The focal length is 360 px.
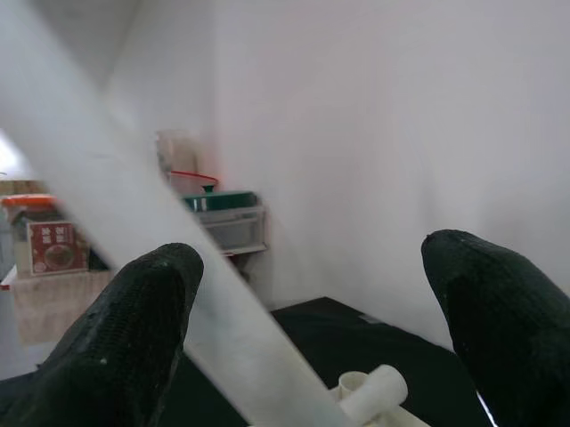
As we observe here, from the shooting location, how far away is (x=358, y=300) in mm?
879

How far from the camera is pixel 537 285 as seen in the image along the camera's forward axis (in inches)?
2.61

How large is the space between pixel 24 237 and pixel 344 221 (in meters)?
1.03

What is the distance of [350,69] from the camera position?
0.85 m

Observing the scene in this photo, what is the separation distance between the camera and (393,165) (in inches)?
31.09

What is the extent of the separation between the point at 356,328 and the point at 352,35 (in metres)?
0.67

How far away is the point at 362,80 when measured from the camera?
2.727ft

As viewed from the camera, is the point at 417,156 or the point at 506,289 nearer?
the point at 506,289

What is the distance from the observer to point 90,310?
69 millimetres

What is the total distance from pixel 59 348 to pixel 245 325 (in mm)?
55

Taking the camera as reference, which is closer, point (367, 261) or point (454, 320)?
point (454, 320)

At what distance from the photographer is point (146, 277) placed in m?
0.07

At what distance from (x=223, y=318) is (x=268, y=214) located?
1.09 metres

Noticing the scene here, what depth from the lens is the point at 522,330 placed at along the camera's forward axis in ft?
0.20

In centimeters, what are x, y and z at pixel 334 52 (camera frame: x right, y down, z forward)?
(11.1, -39.5, 88.1)

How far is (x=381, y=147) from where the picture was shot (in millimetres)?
807

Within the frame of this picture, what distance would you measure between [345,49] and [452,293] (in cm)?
88.4

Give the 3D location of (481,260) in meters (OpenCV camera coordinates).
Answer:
(0.041, 0.010, 0.077)

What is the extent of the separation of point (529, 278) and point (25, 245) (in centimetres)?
142.9

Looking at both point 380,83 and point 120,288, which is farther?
point 380,83

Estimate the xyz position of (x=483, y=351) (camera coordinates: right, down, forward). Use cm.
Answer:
(3.8, 2.7, 7.0)
